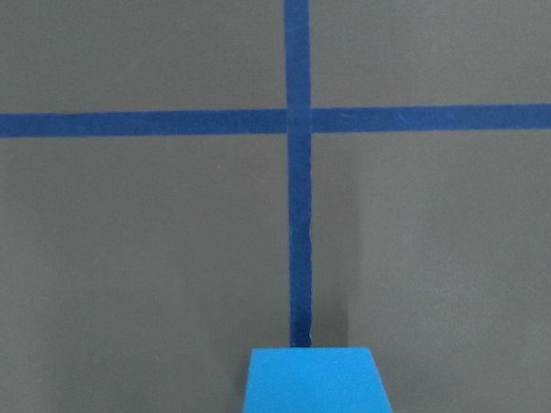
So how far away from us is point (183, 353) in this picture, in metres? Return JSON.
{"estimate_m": 0.195}
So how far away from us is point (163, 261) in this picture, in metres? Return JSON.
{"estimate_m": 0.188}
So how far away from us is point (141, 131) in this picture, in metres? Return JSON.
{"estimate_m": 0.179}
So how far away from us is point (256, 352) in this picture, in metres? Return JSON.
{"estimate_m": 0.163}
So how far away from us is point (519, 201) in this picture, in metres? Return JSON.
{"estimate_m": 0.178}
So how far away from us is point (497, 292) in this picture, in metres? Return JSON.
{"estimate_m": 0.185}
